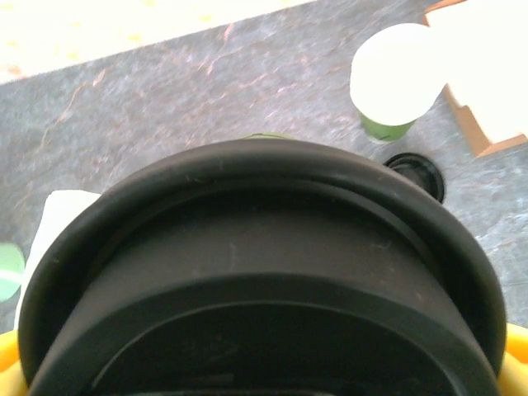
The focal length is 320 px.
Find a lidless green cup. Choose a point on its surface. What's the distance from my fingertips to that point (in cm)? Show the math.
Where the fingertips would meet: pixel (268, 316), depth: about 9.3 cm
Lidless green cup: pixel (394, 82), depth: about 32.2 cm
Ahead = object depth - fingertip depth = 32.2 - 9.3 = 22.9 cm
Right of the fingertips: about 12.7 cm
Down from the fingertips: about -14.8 cm
Total distance = sqrt(ahead^2 + right^2 + down^2) = sqrt(22.9^2 + 12.7^2 + (-14.8)^2) = 30.1 cm
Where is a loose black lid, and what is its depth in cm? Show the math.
Position in the image: (419, 172)
Opposite edges: (396, 155), (444, 187)
Size in the image = sqrt((444 - 396)^2 + (187 - 155)^2) = 58 px
Real size: about 7.3 cm
Depth = focal length * real size / size in the image = 320 * 7.3 / 58 = 40.3 cm
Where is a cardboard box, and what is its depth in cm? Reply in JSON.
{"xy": [487, 74], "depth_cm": 40.1}
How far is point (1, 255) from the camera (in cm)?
56.3
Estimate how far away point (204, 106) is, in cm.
55.4
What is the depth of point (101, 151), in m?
0.593
